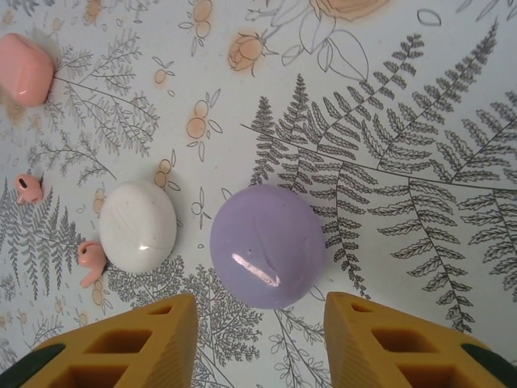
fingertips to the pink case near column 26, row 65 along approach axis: 17.5 centimeters
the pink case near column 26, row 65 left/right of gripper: left
